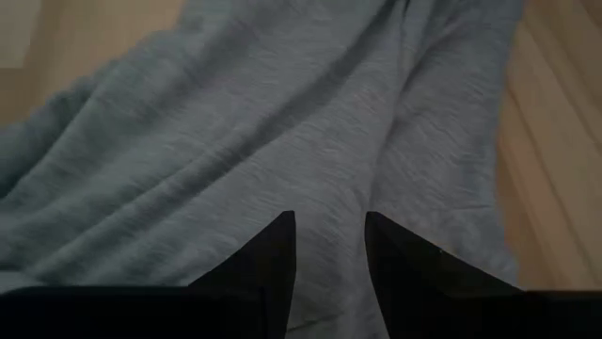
Question: With depth held fixed, what translation aligns the gripper with the grey cloth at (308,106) (meters)? Just the number. Positive means right and down.
Answer: -0.008, -0.028

Question: Tell me how much farther the gripper must advance to line up with the grey cloth. In meters, please. Just the number.
Answer: 0.083

